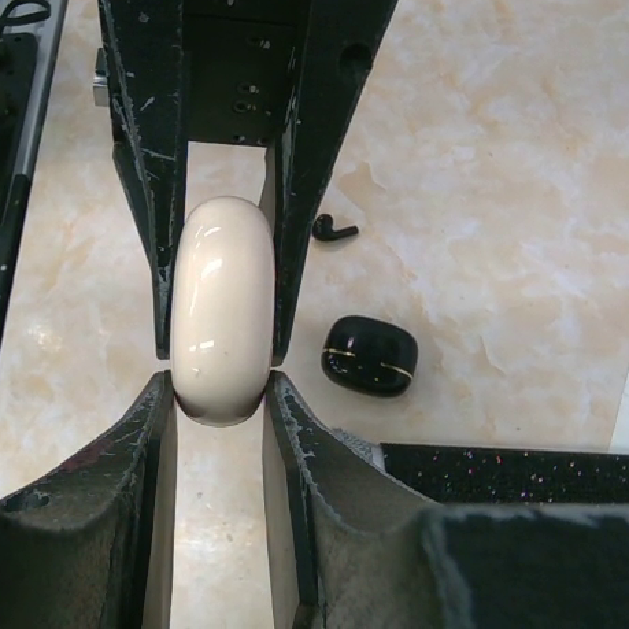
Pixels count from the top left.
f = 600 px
Left or right: where is the closed black case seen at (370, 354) relative to the jaws? Reply in plain English.
Answer:
The side of the gripper that the closed black case is on is the right.
Give me the fingertip distance to the black glittery microphone. Reply in plain English.
Answer:
The distance separating the black glittery microphone from the fingertips is 9.2 inches.
what's the forward distance to the closed black case from the fingertips along the gripper's axis
Reply in plain English.
Answer:
Only counting the approach direction, the closed black case is forward of the fingertip plane by 4.6 inches.
